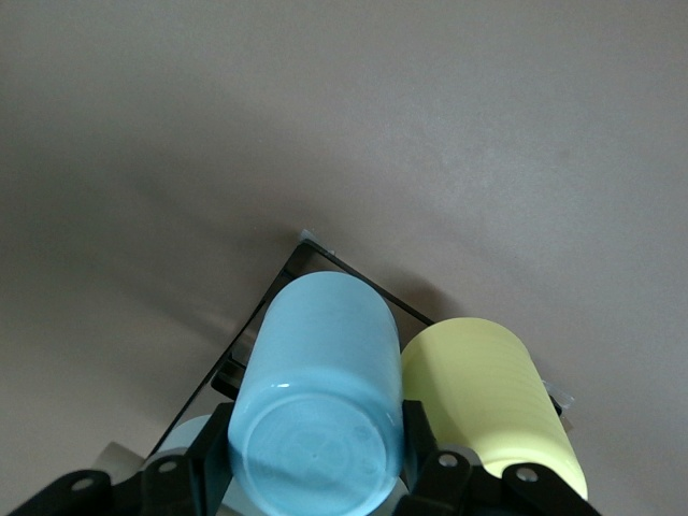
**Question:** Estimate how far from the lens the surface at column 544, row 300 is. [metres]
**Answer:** 0.296 m

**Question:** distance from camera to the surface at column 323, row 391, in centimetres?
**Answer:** 12.6 cm

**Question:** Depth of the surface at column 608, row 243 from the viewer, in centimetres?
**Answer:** 28.6 cm

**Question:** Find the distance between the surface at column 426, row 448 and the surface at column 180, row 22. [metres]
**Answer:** 0.281 m

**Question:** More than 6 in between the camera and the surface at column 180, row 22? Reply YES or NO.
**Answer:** YES

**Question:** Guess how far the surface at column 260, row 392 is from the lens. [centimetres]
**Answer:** 12.8 cm

